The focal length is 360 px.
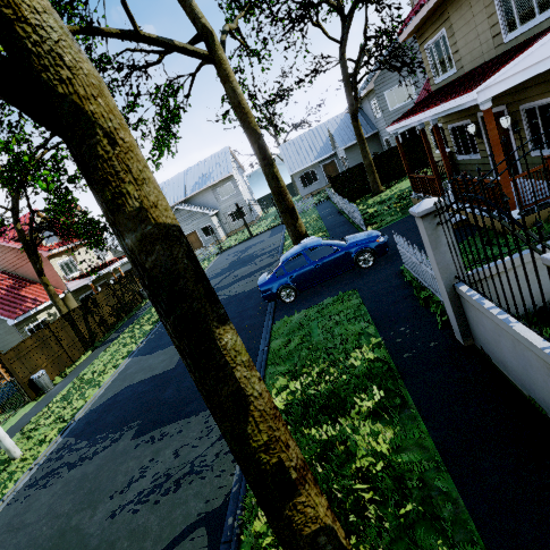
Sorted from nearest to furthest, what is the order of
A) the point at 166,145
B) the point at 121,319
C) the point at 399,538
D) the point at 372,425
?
the point at 399,538, the point at 372,425, the point at 166,145, the point at 121,319

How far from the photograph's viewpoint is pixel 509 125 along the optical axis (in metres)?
11.6

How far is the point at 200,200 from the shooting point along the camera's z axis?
142 ft

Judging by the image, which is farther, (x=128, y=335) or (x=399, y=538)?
(x=128, y=335)

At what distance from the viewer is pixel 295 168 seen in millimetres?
41935

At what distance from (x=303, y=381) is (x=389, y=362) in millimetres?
1709

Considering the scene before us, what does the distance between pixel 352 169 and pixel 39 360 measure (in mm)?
21754

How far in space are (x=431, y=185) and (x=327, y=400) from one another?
1066 centimetres

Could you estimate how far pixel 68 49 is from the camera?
245 centimetres

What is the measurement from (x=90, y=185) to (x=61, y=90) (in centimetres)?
61

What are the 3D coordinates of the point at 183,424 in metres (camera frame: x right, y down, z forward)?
(-2.12, 3.46, 7.94)

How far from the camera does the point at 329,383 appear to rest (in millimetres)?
6783

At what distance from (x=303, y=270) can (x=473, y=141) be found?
7969mm

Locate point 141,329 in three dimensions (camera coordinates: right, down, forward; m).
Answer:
(-7.30, 2.98, 18.98)

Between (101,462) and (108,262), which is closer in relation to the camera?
(101,462)

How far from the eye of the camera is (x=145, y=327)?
1893cm

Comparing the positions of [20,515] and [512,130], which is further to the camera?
[512,130]

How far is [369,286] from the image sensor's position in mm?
10585

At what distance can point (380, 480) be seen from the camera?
4.50m

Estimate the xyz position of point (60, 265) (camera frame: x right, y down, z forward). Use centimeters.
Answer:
(-1607, -65, 2604)

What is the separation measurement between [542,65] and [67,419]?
15.8 m

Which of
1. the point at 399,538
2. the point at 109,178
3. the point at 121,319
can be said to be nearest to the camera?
the point at 109,178

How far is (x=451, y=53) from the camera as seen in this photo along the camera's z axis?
1320 cm
